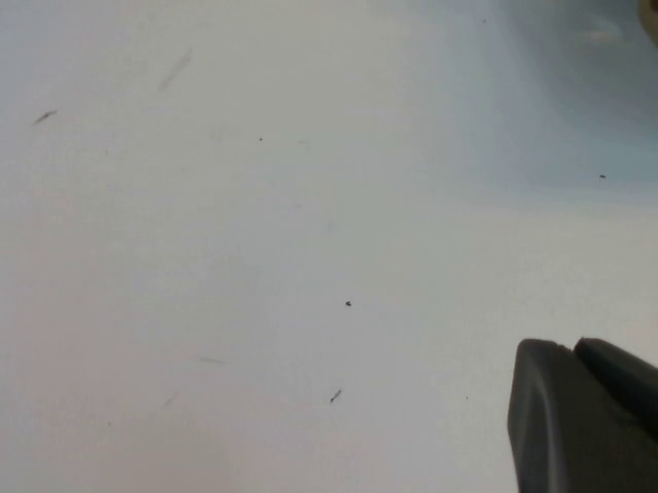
<question>What's the distance to the spot at (312, 441) from the camera position? Measure in cm. Round it.</question>
<answer>Roughly 24 cm from the viewpoint.</answer>
<question>Which sits further from the lens, the spot at (28, 178) or the spot at (590, 303)?</question>
<answer>The spot at (28, 178) is further away.</answer>
<question>How far would I have to move to get from the spot at (28, 178) to the spot at (590, 303) in a straight line? Measure in cm. Round it.</question>
<answer>Looks like 32 cm.</answer>
<question>quick q: the spot at (327, 251) farther from cam than the spot at (165, 418)? Answer yes or no.</question>
<answer>yes</answer>
<question>Who is nearer to the camera, the spot at (167, 185) or the spot at (611, 390)?</question>
<answer>Going with the spot at (611, 390).</answer>
